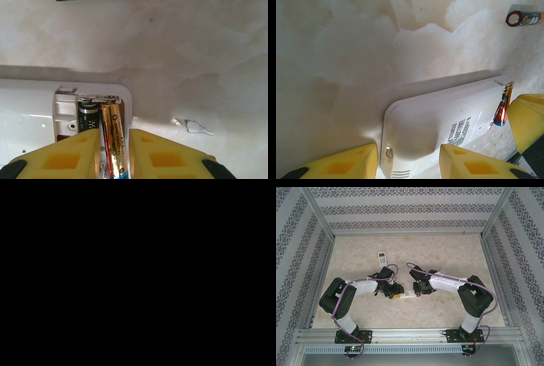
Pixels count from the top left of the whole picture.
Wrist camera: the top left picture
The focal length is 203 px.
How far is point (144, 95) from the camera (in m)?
0.105
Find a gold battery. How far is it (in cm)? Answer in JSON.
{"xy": [116, 142], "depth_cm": 9.5}
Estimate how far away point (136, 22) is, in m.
0.096
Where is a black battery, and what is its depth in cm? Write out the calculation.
Position in the image: (86, 119)
Opposite edges: (77, 116), (99, 116)
Span in the image = 99 − 77 = 22 px
True span ≈ 1.0 cm
Distance = focal length × true span / span in the image = 203 × 1.0 / 22 = 9.2 cm
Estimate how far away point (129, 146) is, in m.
0.088
